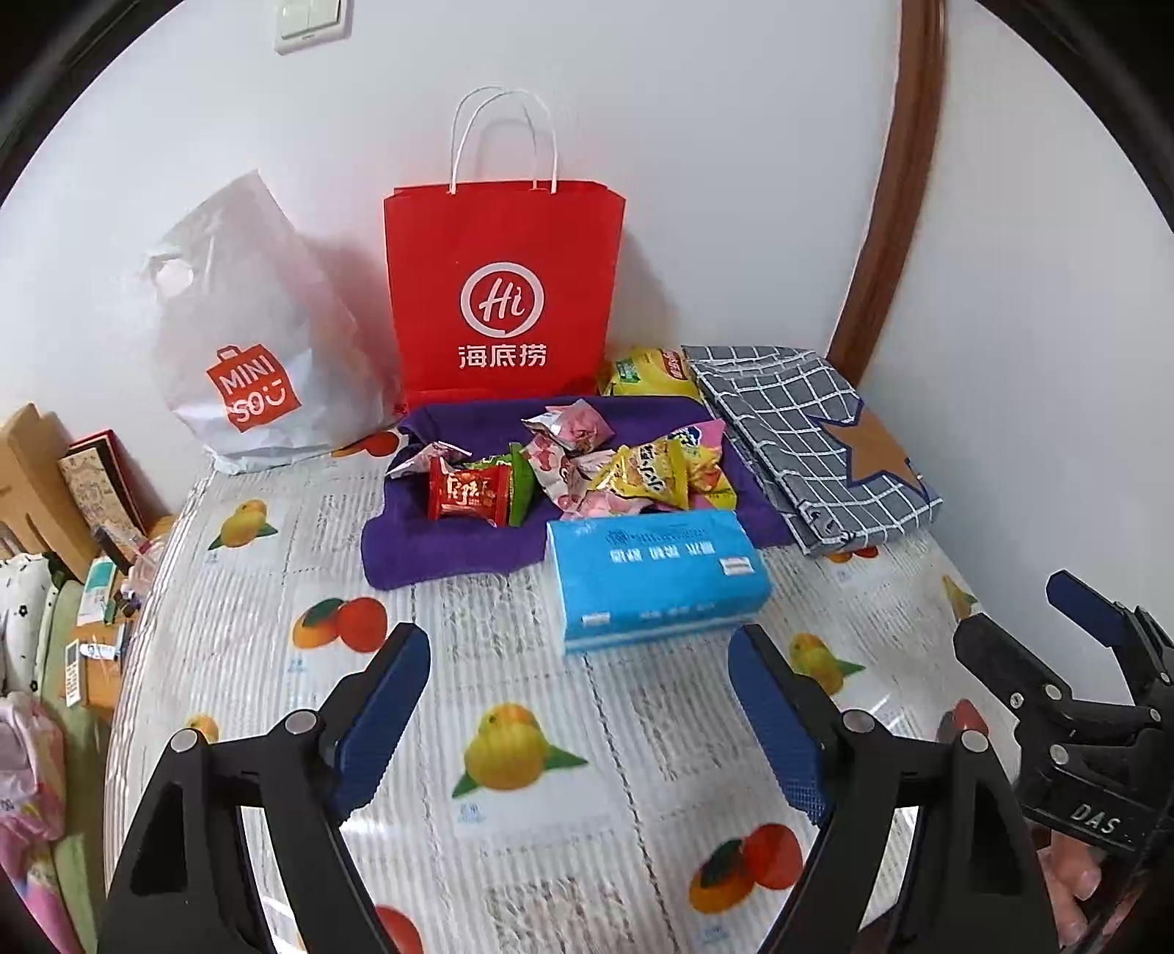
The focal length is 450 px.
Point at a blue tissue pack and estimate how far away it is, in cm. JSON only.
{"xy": [642, 577], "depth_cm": 29.7}
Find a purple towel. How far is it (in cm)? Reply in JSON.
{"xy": [405, 548], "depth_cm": 32.9}
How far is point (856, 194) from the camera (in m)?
0.456
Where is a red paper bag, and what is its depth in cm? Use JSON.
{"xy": [503, 273], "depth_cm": 39.2}
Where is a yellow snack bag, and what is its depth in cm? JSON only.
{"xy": [650, 369], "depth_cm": 55.1}
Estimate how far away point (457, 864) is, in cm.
19.6
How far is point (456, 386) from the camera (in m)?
0.475
